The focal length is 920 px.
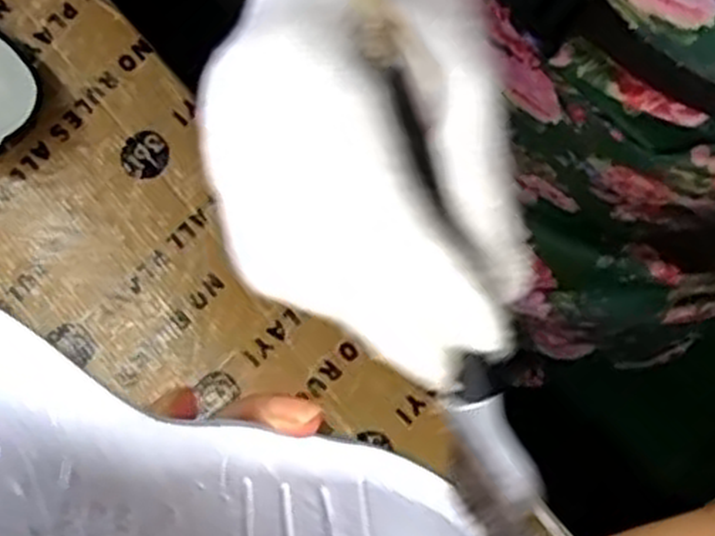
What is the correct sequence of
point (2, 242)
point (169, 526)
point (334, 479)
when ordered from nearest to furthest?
point (169, 526) < point (334, 479) < point (2, 242)

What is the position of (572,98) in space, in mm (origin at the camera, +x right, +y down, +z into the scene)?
(91, -73, 396)

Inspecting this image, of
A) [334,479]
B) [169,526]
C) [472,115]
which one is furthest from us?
[334,479]

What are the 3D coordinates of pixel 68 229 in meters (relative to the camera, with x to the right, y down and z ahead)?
(-0.195, -0.026, 0.605)

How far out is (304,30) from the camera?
22.9 centimetres

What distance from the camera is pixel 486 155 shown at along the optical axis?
25.3 cm

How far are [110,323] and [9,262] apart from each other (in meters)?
0.079

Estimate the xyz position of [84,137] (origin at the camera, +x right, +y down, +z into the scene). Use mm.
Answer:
(-188, -90, 616)

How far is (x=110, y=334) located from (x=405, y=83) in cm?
40.9

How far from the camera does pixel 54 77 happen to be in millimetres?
617

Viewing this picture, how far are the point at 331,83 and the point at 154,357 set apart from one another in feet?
1.332

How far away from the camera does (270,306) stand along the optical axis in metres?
0.608

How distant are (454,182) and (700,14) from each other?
0.094 meters

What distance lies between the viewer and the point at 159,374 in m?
0.597

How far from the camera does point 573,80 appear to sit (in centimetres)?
38.2

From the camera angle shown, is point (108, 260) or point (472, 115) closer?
point (472, 115)

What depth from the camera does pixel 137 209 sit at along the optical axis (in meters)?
0.612

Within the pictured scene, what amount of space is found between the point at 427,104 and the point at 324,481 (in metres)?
0.115

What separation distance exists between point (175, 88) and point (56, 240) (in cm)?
13.2

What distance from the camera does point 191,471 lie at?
236 mm

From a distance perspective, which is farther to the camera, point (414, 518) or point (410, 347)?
point (414, 518)

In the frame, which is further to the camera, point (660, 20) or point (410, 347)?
point (660, 20)

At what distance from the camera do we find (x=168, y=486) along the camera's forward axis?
0.752 ft
